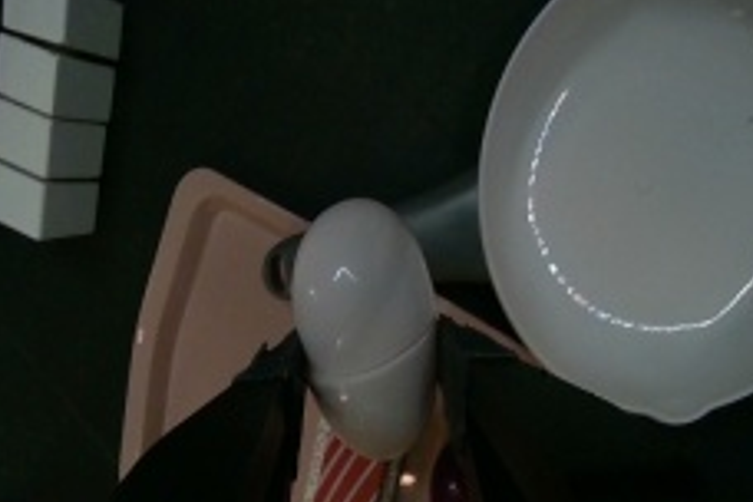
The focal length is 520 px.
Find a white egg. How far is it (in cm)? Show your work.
Location: (361, 308)
Opposite edges: (304, 345), (438, 312)
Size in the image = √((438 - 304)² + (345 - 312)²) = 138 px
Physical size ≈ 3.4 cm
Distance = focal length × physical size / size in the image = 520 × 3.4 / 138 = 12.8 cm
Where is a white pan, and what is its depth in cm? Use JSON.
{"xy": [655, 163], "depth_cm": 17.2}
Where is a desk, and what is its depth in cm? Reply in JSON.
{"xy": [186, 37], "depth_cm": 23.4}
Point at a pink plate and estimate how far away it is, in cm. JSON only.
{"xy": [196, 302], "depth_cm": 24.7}
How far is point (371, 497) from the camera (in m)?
0.20
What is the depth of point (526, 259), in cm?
18.5
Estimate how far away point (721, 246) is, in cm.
16.9
